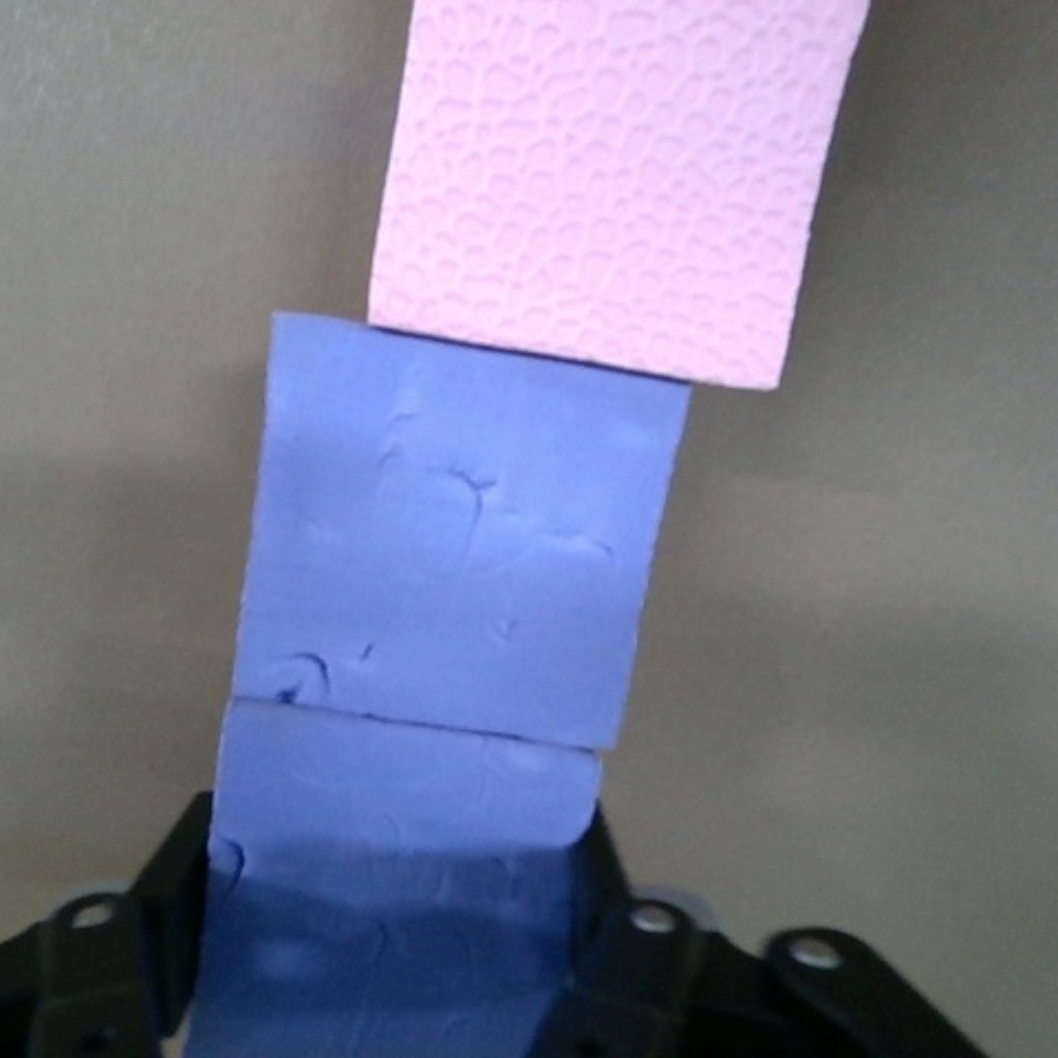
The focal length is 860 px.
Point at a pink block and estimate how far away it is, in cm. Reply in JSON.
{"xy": [611, 179], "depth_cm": 11.0}
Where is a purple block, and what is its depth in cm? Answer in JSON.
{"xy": [457, 541], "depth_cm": 12.3}
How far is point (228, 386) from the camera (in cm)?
18.0
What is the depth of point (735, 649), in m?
0.189
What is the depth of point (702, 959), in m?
0.109
